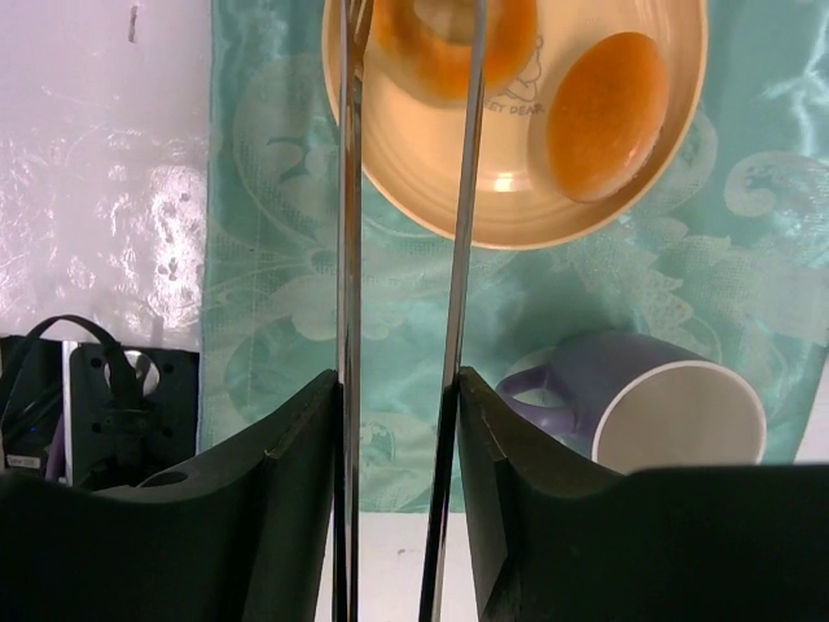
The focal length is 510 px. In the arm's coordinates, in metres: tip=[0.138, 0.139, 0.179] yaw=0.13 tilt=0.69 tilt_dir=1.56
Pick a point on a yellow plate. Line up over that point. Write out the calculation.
Yellow plate: at (412, 139)
Where the gripper would land: (379, 298)
Offset right in the image ≈ 0.021 m
Offset up in the image ≈ 0.088 m
Image right, in the arm's axes = (cos(yaw), sin(yaw)) = (cos(0.13), sin(0.13)) = (0.992, 0.130)
Image up, in the arm's axes = (-sin(yaw), cos(yaw)) = (-0.130, 0.992)
Move = offset right × image right + offset up × image up = 0.021 × (0.992, 0.130) + 0.088 × (-0.130, 0.992) = (0.009, 0.090) m
Target = tip + move = (0.138, 0.139) + (0.009, 0.090) = (0.147, 0.229) m
Length of the move = √(0.009² + 0.090²) = 0.090 m
Lined up to begin with (within 0.02 m)? 0.090 ≥ 0.02, so no
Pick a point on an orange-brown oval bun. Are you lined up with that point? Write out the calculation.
Orange-brown oval bun: at (609, 109)
Where the gripper would land: (379, 298)
Offset right in the image ≈ 0.112 m
Offset up in the image ≈ 0.096 m
Image right, in the arm's axes = (cos(yaw), sin(yaw)) = (cos(0.13), sin(0.13)) = (0.992, 0.130)
Image up, in the arm's axes = (-sin(yaw), cos(yaw)) = (-0.130, 0.992)
Move = offset right × image right + offset up × image up = 0.112 × (0.992, 0.130) + 0.096 × (-0.130, 0.992) = (0.099, 0.110) m
Target = tip + move = (0.138, 0.139) + (0.099, 0.110) = (0.237, 0.249) m
Length of the move = √(0.099² + 0.110²) = 0.148 m
Lined up (within 0.02 m)? 0.148 ≥ 0.02, so no
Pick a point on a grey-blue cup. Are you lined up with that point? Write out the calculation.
Grey-blue cup: at (649, 404)
Where the gripper would land: (379, 298)
Offset right in the image ≈ 0.152 m
Offset up in the image ≈ -0.062 m
Image right, in the arm's axes = (cos(yaw), sin(yaw)) = (cos(0.13), sin(0.13)) = (0.992, 0.130)
Image up, in the arm's axes = (-sin(yaw), cos(yaw)) = (-0.130, 0.992)
Move = offset right × image right + offset up × image up = 0.152 × (0.992, 0.130) + (-0.062) × (-0.130, 0.992) = (0.159, -0.042) m
Target = tip + move = (0.138, 0.139) + (0.159, -0.042) = (0.297, 0.097) m
Length of the move = √(0.159² + (-0.042)²) = 0.164 m
Lined up (within 0.02 m)? 0.164 ≥ 0.02, so no
